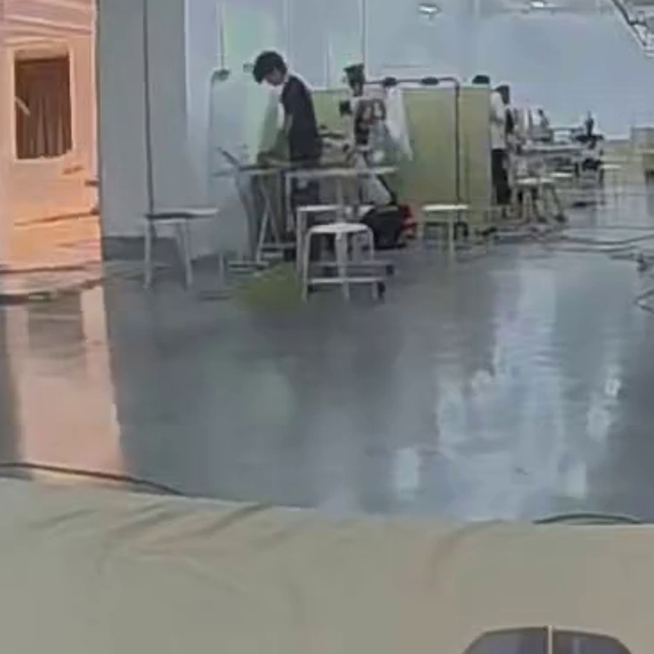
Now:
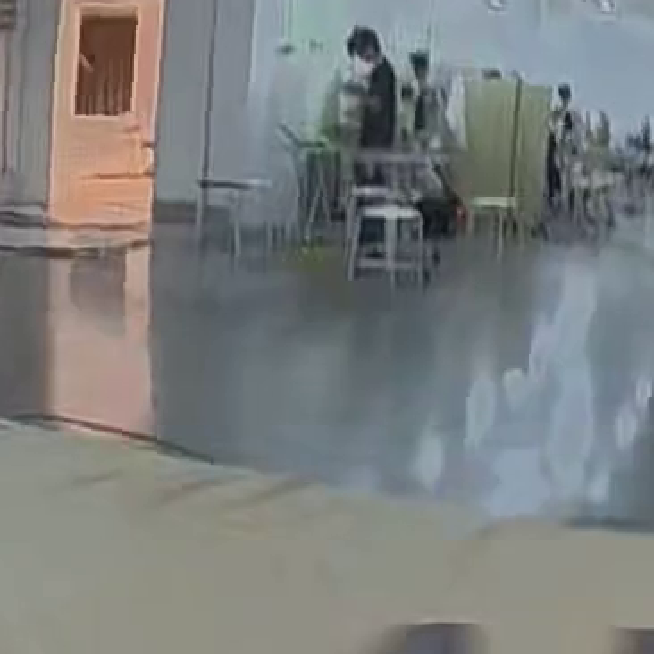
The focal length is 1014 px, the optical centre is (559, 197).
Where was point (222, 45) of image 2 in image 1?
[156, 76]
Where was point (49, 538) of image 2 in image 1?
[15, 585]
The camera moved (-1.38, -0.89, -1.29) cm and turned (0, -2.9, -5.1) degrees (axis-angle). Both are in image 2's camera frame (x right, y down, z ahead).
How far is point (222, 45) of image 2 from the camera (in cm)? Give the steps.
In image 1: (156, 76)
Lens distortion: too large to triangulate
Estimated depth ≈ 732.2 cm
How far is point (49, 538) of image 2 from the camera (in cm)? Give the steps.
In image 1: (15, 585)
Lens distortion: too large to triangulate
Estimated depth ≈ 98.8 cm
